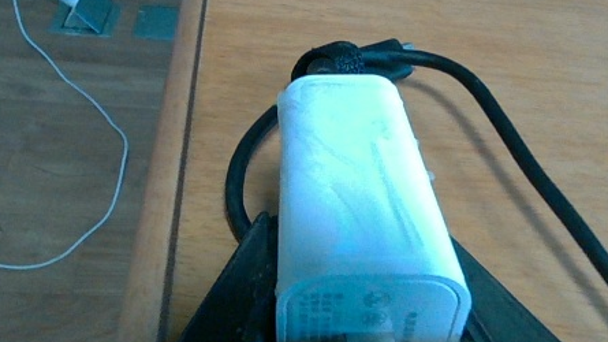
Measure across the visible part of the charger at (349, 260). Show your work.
Real size ~ 2.3 cm
Opposite edges: (279, 260), (457, 261)
Size in the image = sqrt((457 - 279)**2 + (261 - 260)**2) = 178 px
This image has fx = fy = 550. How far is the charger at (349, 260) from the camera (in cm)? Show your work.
Depth = focal length * real size / size in the image = 550 * 2.3 / 178 = 7.1 cm
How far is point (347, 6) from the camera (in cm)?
21.6
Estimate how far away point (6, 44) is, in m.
1.015
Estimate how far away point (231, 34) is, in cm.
18.9
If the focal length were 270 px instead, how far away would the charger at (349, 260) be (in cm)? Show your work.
Depth = focal length * real size / size in the image = 270 * 2.3 / 178 = 3.5 cm
